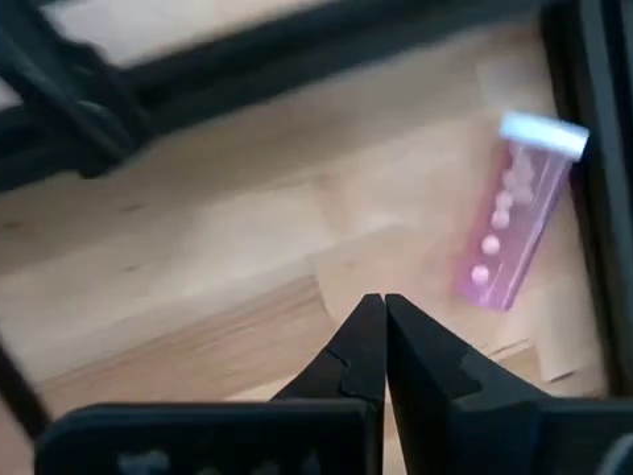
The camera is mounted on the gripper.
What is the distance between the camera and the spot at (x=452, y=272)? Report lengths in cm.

About 15.9 cm

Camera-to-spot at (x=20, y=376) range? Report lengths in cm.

About 15.9 cm

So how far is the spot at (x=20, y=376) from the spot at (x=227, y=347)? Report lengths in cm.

About 7.3 cm

